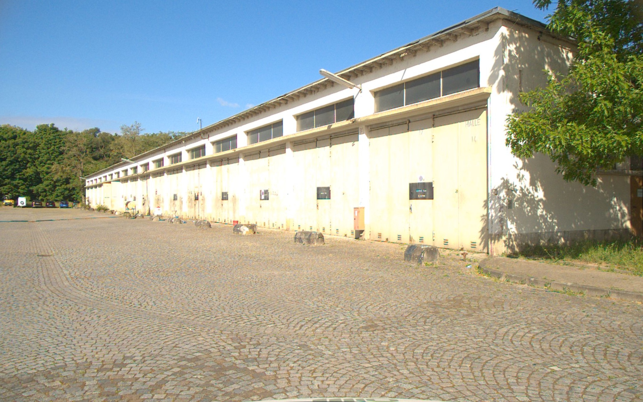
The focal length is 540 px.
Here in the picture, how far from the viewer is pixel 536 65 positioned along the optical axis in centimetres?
1357

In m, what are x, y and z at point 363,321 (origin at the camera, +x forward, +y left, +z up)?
(6.94, -0.47, -1.52)

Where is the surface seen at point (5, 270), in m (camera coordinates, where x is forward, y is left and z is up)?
(12.77, 7.58, -1.64)

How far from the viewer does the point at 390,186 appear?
1729 cm

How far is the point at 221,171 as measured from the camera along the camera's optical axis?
3245 centimetres

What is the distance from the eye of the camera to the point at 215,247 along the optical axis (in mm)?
17375

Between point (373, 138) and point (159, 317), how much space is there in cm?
1183

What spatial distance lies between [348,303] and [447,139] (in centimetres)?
794

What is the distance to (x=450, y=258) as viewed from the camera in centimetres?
1311

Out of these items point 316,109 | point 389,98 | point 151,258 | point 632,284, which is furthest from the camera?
point 316,109

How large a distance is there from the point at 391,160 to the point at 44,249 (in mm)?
12391

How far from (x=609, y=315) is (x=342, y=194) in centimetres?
1312

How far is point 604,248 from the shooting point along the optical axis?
11.7 meters

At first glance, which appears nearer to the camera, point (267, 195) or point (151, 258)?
point (151, 258)

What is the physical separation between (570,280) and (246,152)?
2085cm

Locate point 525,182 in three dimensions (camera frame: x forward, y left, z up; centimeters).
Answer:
(1334, -490, 37)

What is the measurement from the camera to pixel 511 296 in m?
8.60

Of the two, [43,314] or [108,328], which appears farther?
[43,314]

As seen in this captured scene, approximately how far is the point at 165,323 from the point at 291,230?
1645cm

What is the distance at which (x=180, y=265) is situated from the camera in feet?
42.9

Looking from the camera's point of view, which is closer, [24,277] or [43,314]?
[43,314]

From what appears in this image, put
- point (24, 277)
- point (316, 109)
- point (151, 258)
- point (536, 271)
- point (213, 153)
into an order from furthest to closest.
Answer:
point (213, 153), point (316, 109), point (151, 258), point (24, 277), point (536, 271)

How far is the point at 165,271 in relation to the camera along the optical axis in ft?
39.5
